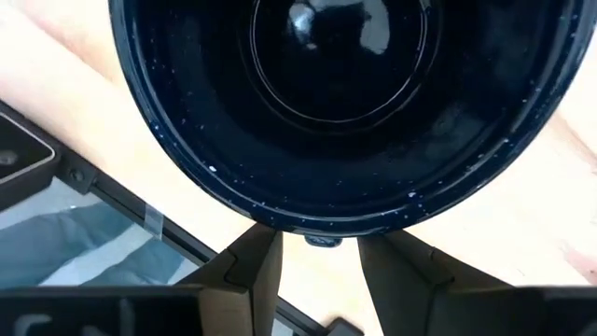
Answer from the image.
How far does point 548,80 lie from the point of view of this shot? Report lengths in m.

about 0.068 metres

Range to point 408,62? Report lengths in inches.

about 5.0 inches

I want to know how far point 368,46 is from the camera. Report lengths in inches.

about 5.1 inches

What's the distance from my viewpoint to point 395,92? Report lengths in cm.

about 13.0 centimetres

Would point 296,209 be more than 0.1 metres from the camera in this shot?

no

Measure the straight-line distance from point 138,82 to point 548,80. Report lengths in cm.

about 9.5 centimetres

